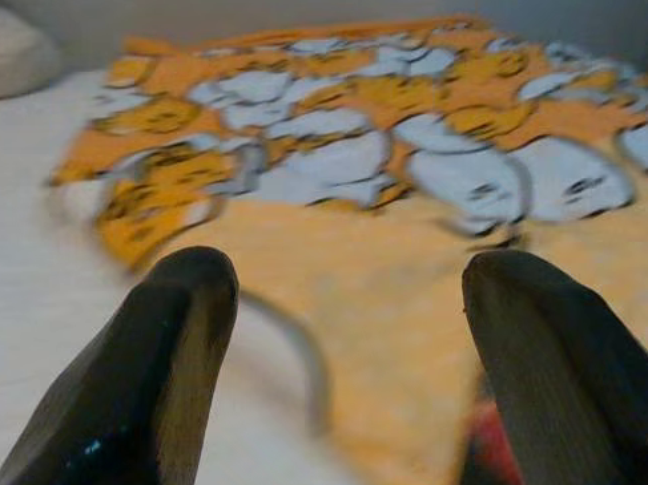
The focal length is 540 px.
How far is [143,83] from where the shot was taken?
84.1 cm

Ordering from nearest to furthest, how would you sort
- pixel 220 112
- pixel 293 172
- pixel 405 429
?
pixel 405 429, pixel 293 172, pixel 220 112

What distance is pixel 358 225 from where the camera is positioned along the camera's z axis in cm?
40.9

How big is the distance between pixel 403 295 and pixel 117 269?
0.241 metres

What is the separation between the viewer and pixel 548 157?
1.737 ft

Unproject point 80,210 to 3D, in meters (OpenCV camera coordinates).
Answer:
(-0.213, -0.028, 0.467)

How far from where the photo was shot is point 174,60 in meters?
0.911

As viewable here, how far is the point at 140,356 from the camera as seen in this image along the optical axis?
0.065m

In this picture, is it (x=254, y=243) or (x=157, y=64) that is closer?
(x=254, y=243)

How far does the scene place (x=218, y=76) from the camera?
84.2 cm

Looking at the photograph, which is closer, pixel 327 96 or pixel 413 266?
pixel 413 266

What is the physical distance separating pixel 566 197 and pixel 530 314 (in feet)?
1.442

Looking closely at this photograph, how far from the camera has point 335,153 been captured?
582 millimetres

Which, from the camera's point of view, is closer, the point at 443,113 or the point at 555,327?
the point at 555,327

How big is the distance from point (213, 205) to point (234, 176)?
0.116 m

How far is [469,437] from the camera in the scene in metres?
0.265

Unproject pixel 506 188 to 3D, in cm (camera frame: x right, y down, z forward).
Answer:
(16.9, -5.0, 50.1)

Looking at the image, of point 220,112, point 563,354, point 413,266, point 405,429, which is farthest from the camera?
point 220,112

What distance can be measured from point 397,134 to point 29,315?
0.408 meters

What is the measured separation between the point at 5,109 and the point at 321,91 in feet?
1.670

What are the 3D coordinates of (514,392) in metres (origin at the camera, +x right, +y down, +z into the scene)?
(0.031, 0.024, 0.088)

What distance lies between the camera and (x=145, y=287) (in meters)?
0.083

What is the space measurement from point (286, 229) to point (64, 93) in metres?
0.667
